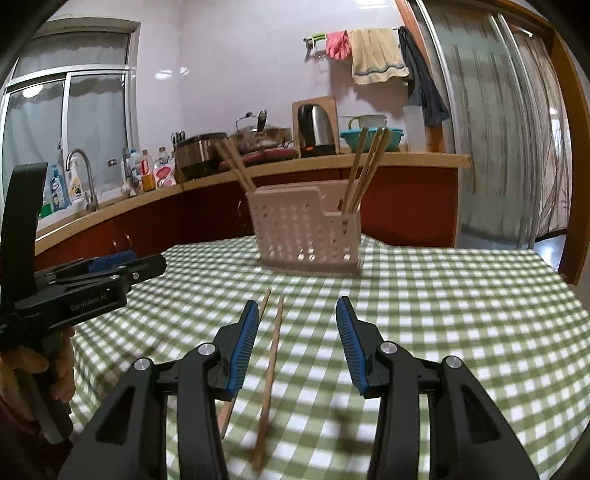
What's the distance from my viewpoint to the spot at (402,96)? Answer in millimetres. Approximately 894 millimetres
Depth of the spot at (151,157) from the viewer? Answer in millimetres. Approximately 1096 millimetres
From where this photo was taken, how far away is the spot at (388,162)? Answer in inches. Approximately 23.0 inches
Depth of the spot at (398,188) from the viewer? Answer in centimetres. Approximately 62.0 centimetres
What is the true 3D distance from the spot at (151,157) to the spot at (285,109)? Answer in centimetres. Approximately 86.7 centimetres
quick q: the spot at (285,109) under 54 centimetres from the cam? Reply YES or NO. NO
